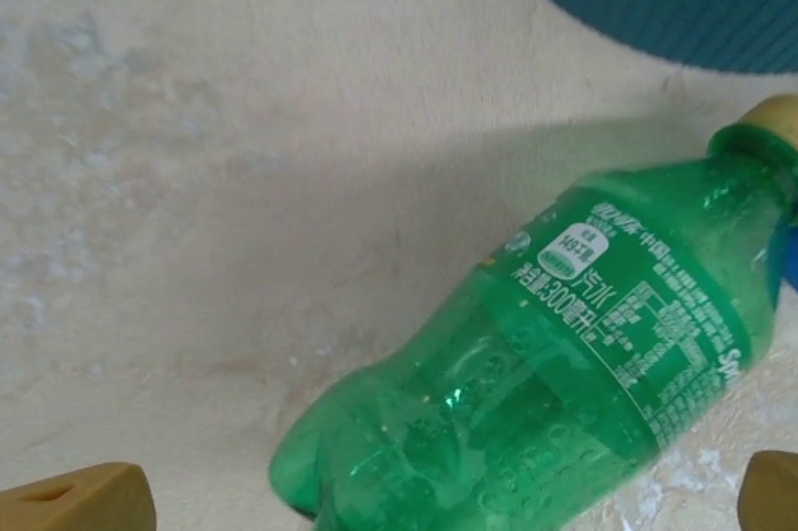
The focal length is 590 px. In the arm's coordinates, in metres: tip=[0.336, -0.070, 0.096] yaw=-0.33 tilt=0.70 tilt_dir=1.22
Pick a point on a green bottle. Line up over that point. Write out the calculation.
Green bottle: pixel (565, 408)
Where the gripper would land: (438, 472)
Gap right in the image ≈ 0.025 m
Gap up in the image ≈ 0.012 m
Image right, in the arm's axes = (cos(yaw), sin(yaw)) = (cos(-0.33), sin(-0.33)) = (0.946, -0.324)
Image up, in the arm's axes = (-sin(yaw), cos(yaw)) = (0.324, 0.946)
Move = gap right × image right + gap up × image up = 0.025 × (0.946, -0.324) + 0.012 × (0.324, 0.946) = (0.028, 0.003) m
Target = tip + move = (0.336, -0.070) + (0.028, 0.003) = (0.364, -0.067) m
Length of the move = √(0.028² + 0.003²) = 0.028 m
Already lined up (within 0.02 m)? 0.028 ≥ 0.02, so no
